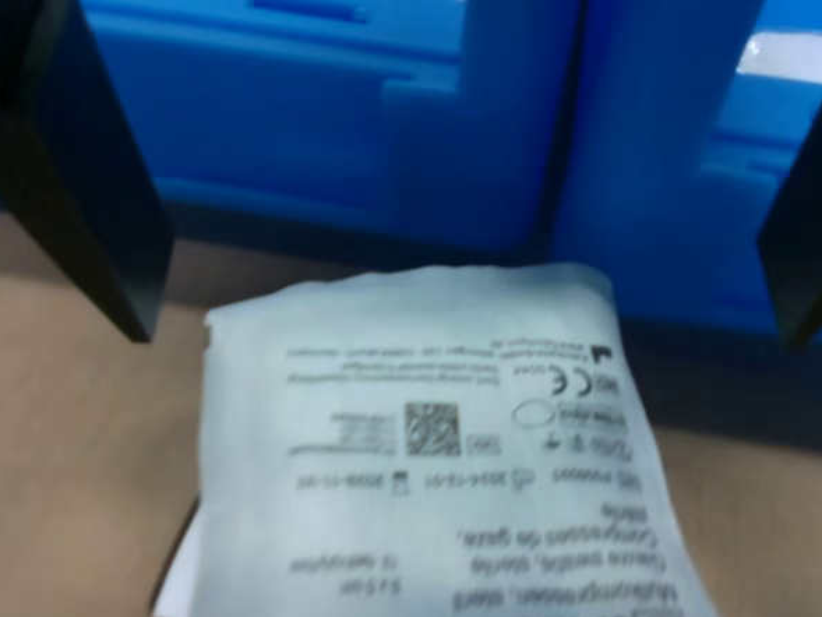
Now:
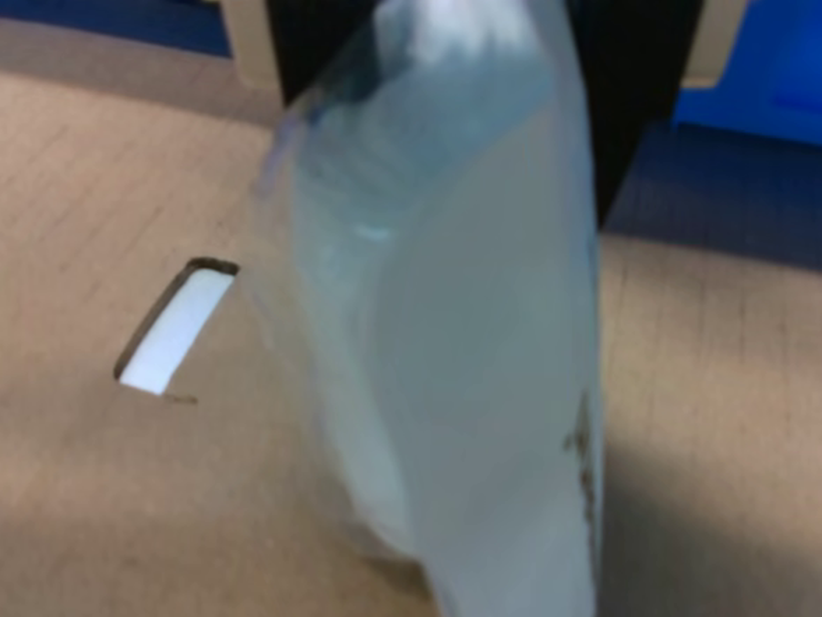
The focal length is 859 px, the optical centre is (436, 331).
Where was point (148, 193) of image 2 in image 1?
[164, 405]
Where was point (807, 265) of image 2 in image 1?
[752, 438]
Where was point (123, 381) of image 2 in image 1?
[157, 612]
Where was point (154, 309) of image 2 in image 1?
[178, 531]
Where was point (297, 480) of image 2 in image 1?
out of view
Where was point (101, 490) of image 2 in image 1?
out of view
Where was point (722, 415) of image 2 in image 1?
hidden
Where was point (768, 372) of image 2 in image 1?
[720, 556]
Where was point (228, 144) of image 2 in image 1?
hidden
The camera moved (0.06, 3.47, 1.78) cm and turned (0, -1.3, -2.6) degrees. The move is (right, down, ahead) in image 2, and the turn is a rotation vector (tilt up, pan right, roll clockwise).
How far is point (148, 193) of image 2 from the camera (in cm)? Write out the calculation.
In image 1: (164, 405)
Lens distortion: small
Corrected for the turn = (164, 405) rotated by (0, 1.3, 2.6) degrees = (182, 393)
Parallax in y = 393 − 193 = 200 px
Pixels from centre = 393 − 331 = 62 px
Depth = (focal length × move down − pixels from centre × move ahead) ÷ parallax = (859 × 3.47 − 62 × 1.78) ÷ 200 = (2980.73 − 110.36) ÷ 200 = 2870.37 ÷ 200 = 14.4 cm
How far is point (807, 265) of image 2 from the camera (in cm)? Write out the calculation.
In image 1: (752, 438)
Lens distortion: small
Corrected for the turn = (752, 438) rotated by (0, 1.3, 2.6) degrees = (769, 454)
Parallax in y = 454 − 265 = 189 px
Pixels from centre = 454 − 331 = 123 px
Depth = (focal length × move down − pixels from centre × move ahead) ÷ parallax = (859 × 3.47 − 123 × 1.78) ÷ 189 = (2980.73 − 218.94) ÷ 189 = 2761.79 ÷ 189 = 14.6 cm
